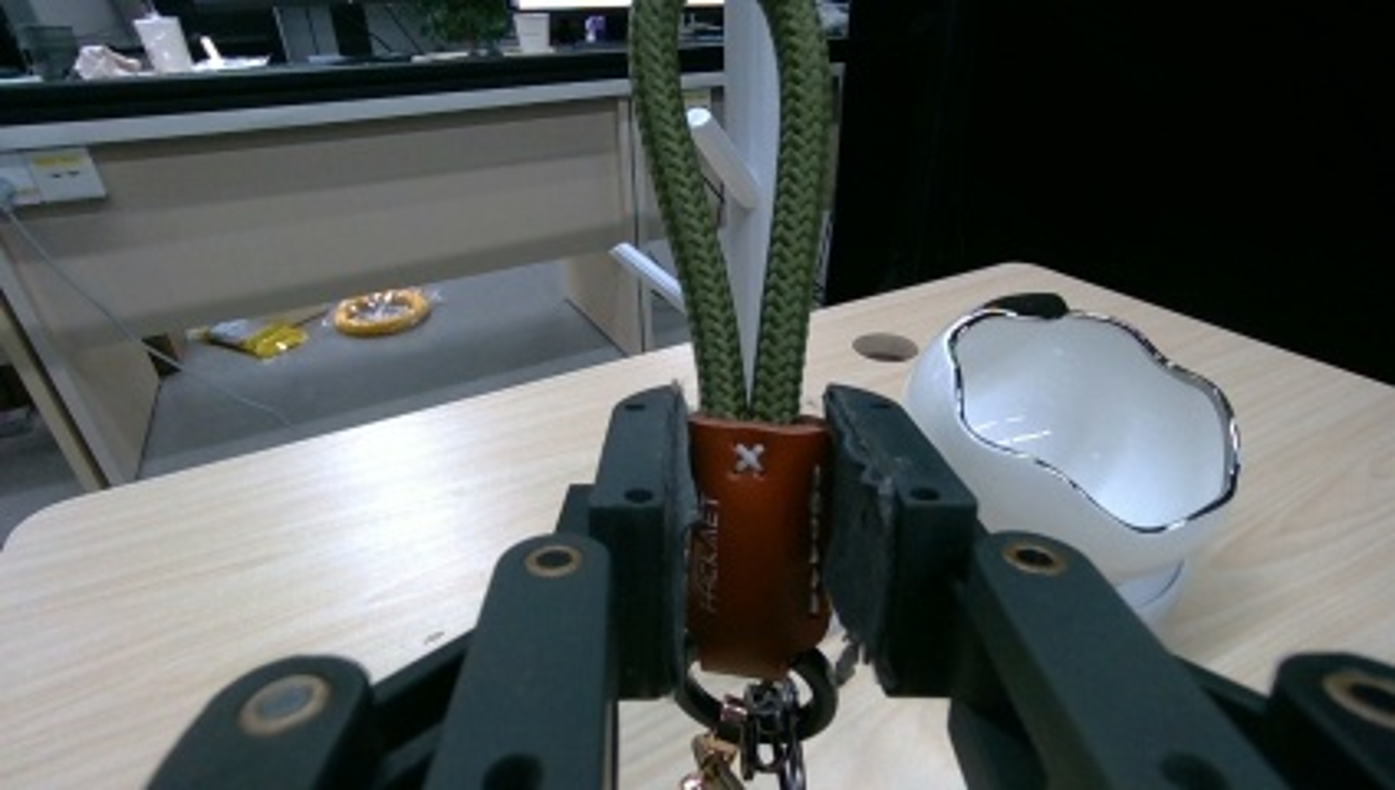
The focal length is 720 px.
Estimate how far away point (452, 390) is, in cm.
187.4
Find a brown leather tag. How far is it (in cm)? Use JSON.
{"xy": [758, 541], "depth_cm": 9.5}
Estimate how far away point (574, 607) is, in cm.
6.4
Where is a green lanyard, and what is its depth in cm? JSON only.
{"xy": [718, 337], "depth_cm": 9.8}
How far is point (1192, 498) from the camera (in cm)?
30.0
